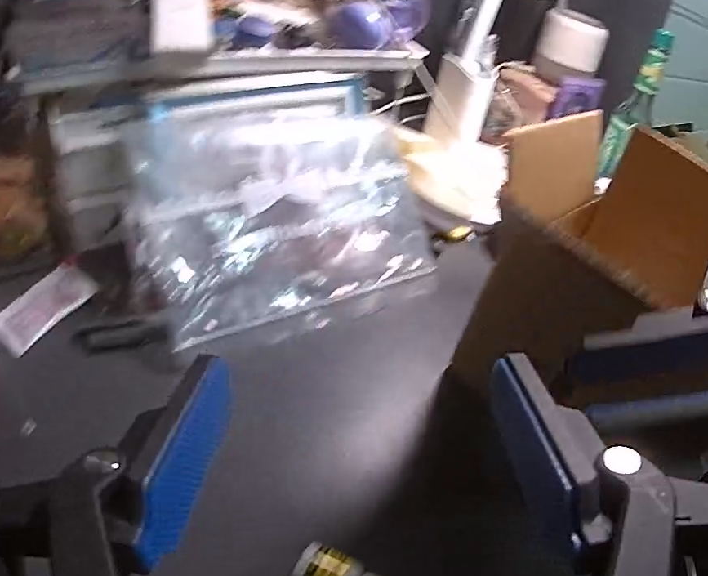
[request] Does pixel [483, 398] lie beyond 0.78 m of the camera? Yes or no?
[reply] no
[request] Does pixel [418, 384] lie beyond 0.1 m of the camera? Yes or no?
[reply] yes
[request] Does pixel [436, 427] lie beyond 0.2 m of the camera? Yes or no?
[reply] yes
